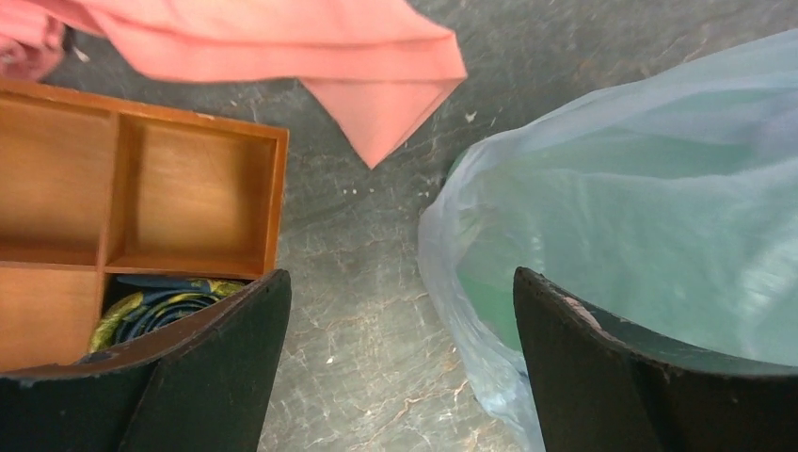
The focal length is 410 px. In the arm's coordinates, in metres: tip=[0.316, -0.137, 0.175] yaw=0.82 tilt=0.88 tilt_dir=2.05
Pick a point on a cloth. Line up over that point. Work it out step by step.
Cloth: pixel (375, 60)
Where the gripper would land: (318, 238)
Gap right in the picture ~ 0.042 m
Gap up in the picture ~ 0.131 m
Picture right, in the arm's axes = (cos(yaw), sin(yaw)) = (cos(0.82), sin(0.82)) = (0.682, 0.731)
Picture up, in the arm's axes = (-sin(yaw), cos(yaw)) = (-0.731, 0.682)
Move = gap right * picture right + gap up * picture up = 0.042 * (0.682, 0.731) + 0.131 * (-0.731, 0.682) = (-0.067, 0.120) m
New position = tip + move = (0.316, -0.137) + (-0.067, 0.120) = (0.249, -0.017) m
Distance to move = sqrt((-0.067)**2 + 0.120**2) = 0.137 m
Already lined up (within 0.02 m)? 0.137 >= 0.02, so no
